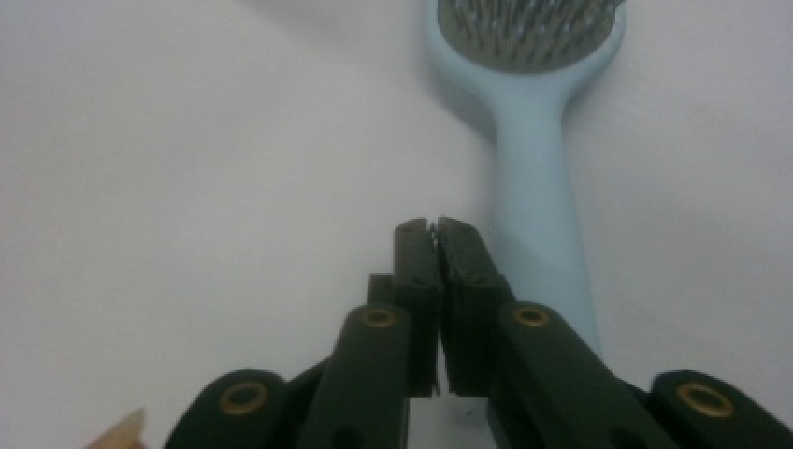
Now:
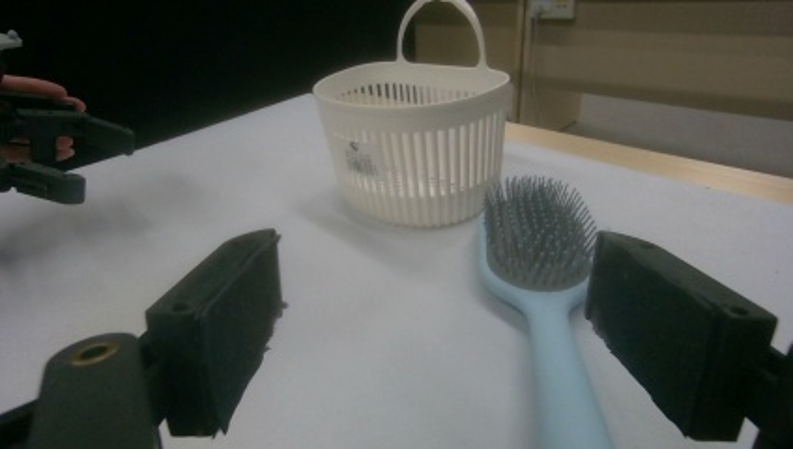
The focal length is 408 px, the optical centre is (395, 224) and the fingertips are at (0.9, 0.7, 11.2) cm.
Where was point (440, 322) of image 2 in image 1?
[366, 126]
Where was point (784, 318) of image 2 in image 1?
out of view
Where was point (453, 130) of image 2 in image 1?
out of view
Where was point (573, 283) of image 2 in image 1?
[579, 55]
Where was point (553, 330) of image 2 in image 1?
[534, 135]
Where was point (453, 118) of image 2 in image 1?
out of view
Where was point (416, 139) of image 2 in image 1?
out of view
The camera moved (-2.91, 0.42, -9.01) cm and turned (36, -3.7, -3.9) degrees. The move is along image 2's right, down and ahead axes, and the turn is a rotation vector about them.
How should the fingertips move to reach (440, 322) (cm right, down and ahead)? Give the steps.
Match in image 1: (366, 126)
Lens distortion: small
With the camera's turn undone = (366, 126) rotated by (-36, 3.7, 3.9) degrees = (390, 392)
Parallax in y = 392 - 322 = 70 px
Pixels from centre = 392 - 224 = 168 px
Depth = (focal length * move down - pixels from centre * move ahead) / parallax = (408 * 0.42 - 168 * (-9.01)) / 70 = (171.36 - (-1513.68)) / 70 = 1685.04 / 70 = 24.1 cm
Right of the camera = (x - centre x) * depth / focal length = (440 - 395) * 24.1 / 408 = 2.7 cm
Down from the camera = (y - centre y) * depth / focal length = (322 - 224) * 24.1 / 408 = 5.8 cm
From the fingertips = (right, down, depth) - fingertips = (2.7, 5.8, 24.1) - (0.9, 0.7, 11.2) = (1.8, 5.1, 12.9) cm
Between the fingers? no
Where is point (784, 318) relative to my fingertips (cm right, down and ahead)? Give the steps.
Match in image 1: out of view, so can't triangulate
Estimated depth: about 22.0 cm
Right of the camera = (x - centre x) * depth / focal length = (784 - 395) * 22.0 / 408 = 21.0 cm
Down from the camera = (y - centre y) * depth / focal length = (318 - 224) * 22.0 / 408 = 5.1 cm
From the fingertips = (right, down, depth) - fingertips = (21.0, 5.1, 22.0) - (0.9, 0.7, 11.2) = (20.1, 4.4, 10.8) cm
Between the fingers? no
